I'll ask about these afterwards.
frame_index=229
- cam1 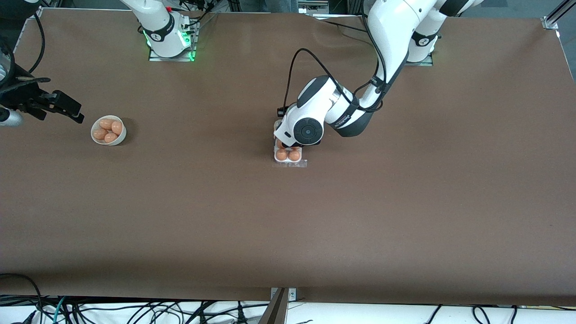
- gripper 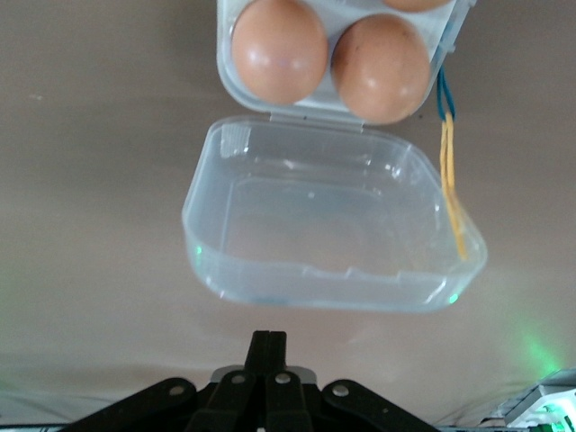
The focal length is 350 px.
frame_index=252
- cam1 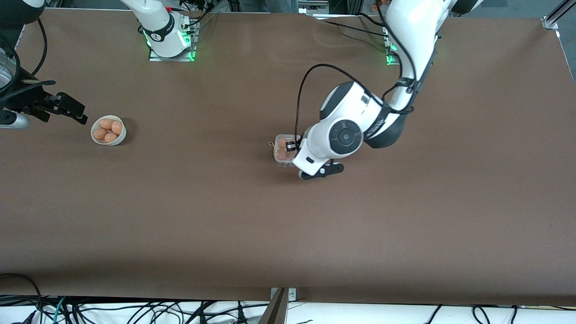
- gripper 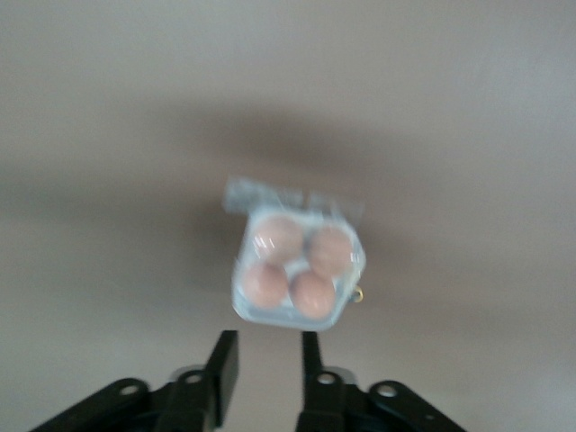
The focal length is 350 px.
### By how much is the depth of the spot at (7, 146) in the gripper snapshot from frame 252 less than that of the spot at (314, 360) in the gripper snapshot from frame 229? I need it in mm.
172mm

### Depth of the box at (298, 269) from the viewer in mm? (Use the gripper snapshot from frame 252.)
About 322mm

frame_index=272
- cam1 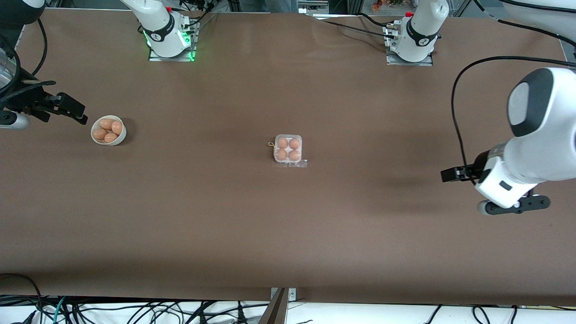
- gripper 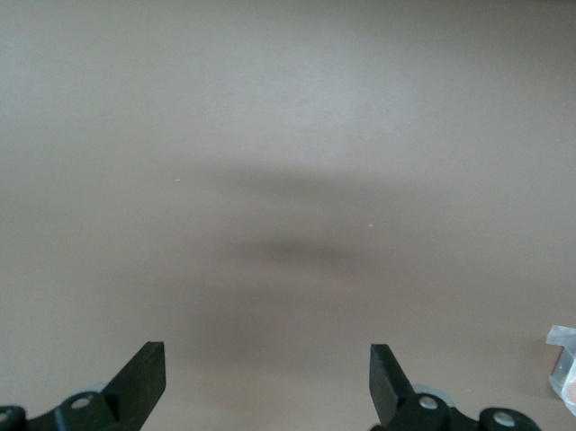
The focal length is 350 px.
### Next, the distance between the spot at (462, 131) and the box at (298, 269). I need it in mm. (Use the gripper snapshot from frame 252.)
About 199mm

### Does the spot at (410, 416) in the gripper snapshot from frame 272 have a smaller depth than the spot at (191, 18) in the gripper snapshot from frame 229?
Yes

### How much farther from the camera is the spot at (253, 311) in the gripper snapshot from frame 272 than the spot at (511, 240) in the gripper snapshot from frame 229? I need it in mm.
227mm

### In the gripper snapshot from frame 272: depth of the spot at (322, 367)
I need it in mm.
About 537mm

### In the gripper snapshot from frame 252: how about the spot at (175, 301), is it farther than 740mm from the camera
No

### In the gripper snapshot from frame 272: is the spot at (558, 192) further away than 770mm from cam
No

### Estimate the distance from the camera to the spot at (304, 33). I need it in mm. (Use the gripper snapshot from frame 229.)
About 140mm

